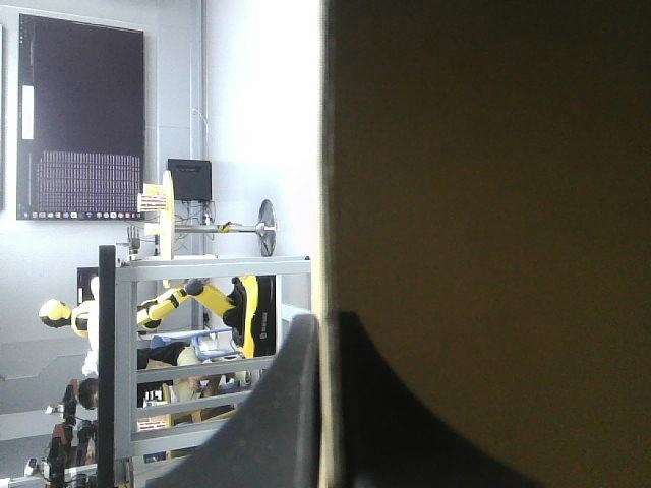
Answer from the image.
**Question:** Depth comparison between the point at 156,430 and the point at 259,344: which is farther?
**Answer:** the point at 259,344

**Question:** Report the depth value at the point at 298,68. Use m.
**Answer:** about 3.03 meters

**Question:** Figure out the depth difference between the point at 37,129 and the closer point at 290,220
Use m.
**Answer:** about 1.56 meters

